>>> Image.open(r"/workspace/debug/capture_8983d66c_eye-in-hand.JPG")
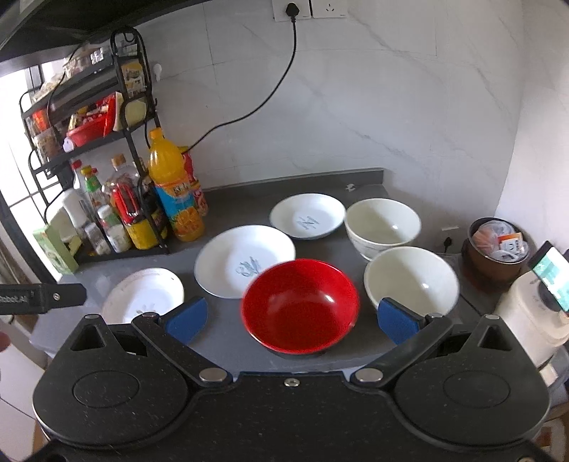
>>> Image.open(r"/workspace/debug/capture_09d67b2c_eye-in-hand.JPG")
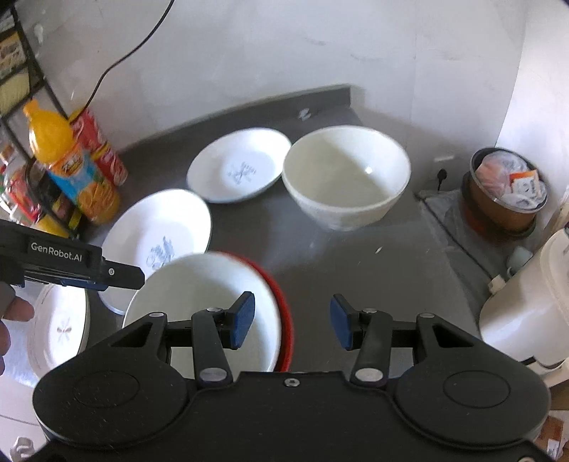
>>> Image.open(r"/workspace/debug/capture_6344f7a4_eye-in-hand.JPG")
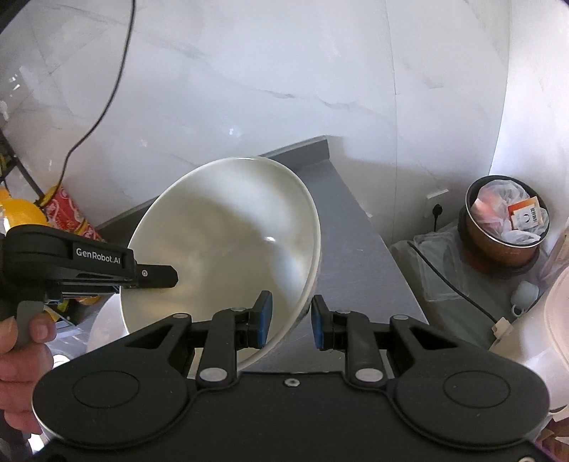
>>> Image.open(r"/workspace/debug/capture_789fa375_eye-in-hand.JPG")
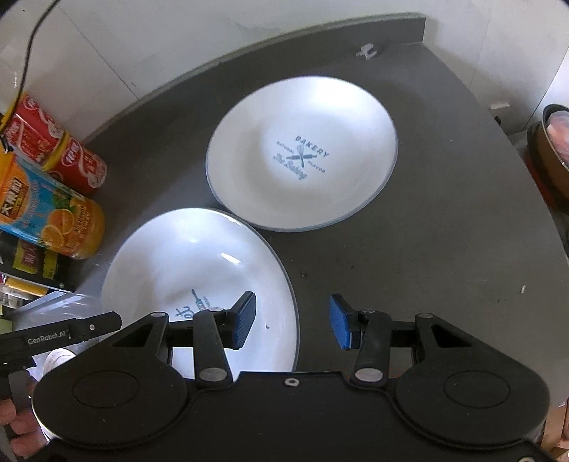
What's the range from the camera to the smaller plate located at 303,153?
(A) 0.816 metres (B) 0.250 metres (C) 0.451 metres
B
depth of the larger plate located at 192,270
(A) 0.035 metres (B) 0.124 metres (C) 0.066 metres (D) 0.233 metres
D
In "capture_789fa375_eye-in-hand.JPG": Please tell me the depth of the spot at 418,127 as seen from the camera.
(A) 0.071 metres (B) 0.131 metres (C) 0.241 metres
C
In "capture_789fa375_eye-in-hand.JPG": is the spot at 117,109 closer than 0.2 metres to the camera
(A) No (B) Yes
A
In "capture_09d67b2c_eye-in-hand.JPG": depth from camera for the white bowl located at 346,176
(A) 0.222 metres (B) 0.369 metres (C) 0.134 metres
B
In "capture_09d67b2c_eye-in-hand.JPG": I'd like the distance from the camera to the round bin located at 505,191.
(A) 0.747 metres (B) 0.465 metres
B
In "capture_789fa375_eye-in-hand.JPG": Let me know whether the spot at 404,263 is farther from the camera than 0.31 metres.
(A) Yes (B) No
B
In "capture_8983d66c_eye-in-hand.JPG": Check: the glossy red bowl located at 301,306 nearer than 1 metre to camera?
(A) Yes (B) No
A
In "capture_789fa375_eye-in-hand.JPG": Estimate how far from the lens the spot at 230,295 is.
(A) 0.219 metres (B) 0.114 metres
A
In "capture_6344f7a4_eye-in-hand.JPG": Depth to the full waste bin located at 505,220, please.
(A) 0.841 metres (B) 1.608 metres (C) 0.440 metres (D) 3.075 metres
C
